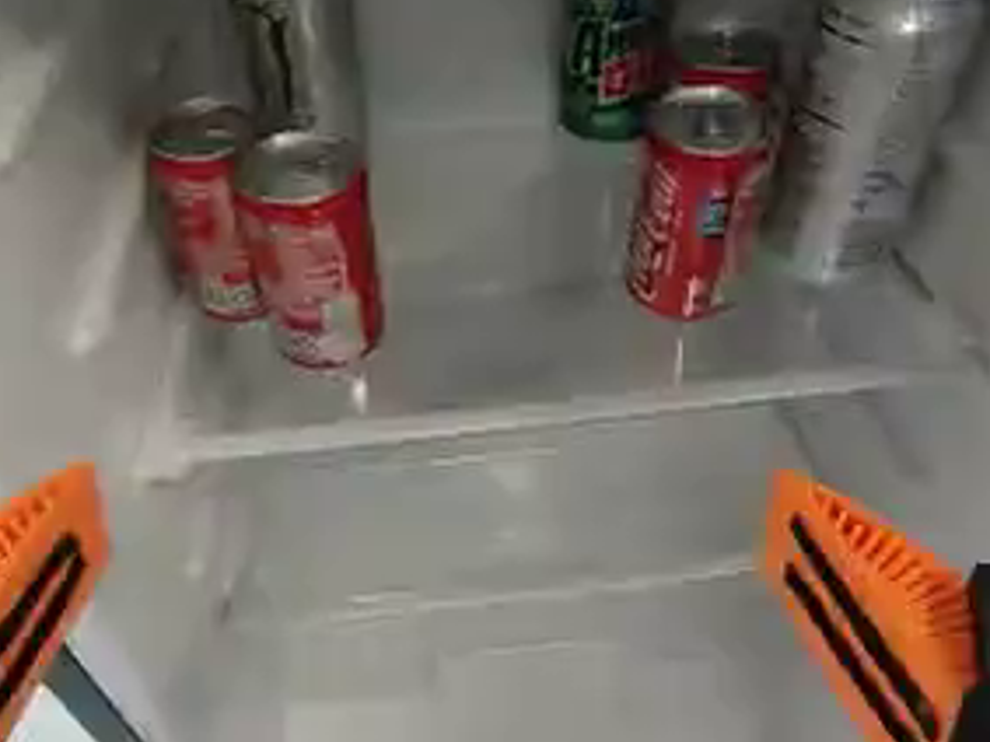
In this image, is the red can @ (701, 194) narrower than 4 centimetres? no
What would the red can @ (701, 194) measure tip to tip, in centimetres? ~11.0 centimetres
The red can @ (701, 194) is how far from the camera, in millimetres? ~367 millimetres
